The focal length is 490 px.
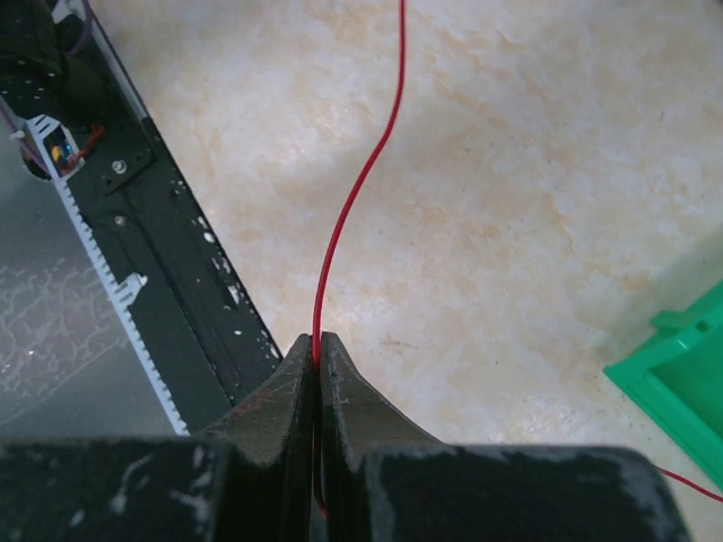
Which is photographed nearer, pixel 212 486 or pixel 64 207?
pixel 212 486

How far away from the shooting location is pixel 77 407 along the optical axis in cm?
47.6

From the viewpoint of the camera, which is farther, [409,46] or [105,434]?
[105,434]

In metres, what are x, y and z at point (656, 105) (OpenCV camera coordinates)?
(0.224, -0.126, 0.382)

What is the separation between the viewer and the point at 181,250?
0.464 m

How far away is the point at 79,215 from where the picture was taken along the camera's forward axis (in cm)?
48.4

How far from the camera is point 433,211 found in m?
0.415

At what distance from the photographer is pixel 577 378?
0.384 m

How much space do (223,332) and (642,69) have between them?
1.344 ft

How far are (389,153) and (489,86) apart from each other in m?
0.098

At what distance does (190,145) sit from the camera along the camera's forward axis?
47.1cm

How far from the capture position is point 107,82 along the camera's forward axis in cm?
48.2

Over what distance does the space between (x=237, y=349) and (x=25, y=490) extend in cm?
43.0

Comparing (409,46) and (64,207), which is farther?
(64,207)

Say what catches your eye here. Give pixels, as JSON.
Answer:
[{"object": "red cable", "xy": [358, 183]}]

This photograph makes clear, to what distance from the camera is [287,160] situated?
1.466 feet

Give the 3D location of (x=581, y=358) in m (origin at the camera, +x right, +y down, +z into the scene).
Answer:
(0.168, 0.067, 0.385)

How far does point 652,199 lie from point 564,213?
6.2 centimetres
